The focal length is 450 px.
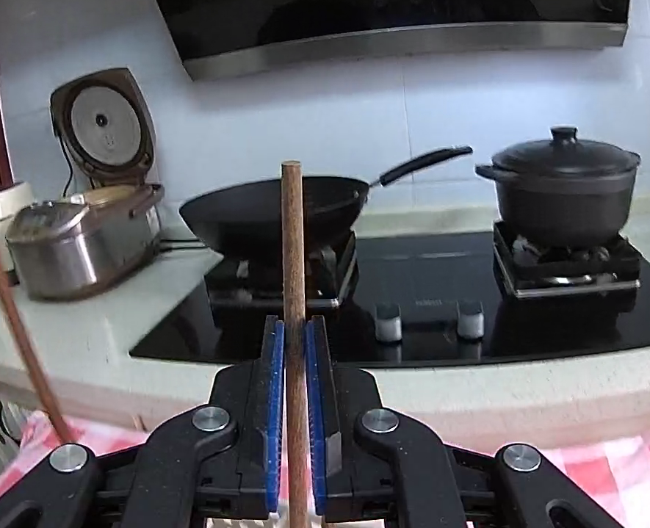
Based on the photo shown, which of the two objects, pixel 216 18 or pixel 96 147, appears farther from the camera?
pixel 96 147

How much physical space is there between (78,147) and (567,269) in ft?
3.462

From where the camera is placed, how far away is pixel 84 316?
0.712 meters

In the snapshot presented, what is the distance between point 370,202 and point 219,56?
44.6 cm

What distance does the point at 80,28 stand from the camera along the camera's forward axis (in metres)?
0.933

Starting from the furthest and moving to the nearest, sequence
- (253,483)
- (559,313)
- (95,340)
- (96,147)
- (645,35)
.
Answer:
(96,147) > (645,35) > (95,340) > (559,313) > (253,483)

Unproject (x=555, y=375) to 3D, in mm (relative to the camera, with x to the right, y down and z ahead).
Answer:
(253, 126, 442)

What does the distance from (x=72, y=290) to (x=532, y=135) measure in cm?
97.8

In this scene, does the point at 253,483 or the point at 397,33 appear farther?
the point at 397,33

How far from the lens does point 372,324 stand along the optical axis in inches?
23.70

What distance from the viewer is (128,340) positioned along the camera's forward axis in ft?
2.053

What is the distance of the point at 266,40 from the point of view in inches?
30.50

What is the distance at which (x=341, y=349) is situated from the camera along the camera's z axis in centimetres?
55.7

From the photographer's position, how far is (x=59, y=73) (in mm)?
992

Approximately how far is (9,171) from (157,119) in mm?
594

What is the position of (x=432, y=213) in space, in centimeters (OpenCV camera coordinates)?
(23.1, -10.6, 95.1)

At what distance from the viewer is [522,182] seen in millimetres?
572

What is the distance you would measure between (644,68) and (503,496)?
1067 mm

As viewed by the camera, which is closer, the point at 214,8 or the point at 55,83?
the point at 214,8

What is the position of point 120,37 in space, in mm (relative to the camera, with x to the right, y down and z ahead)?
(-499, -549, 929)

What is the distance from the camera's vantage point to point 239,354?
22.36 inches

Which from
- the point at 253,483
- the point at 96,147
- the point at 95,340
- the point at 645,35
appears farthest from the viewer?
the point at 96,147

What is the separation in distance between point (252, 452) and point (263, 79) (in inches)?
37.51
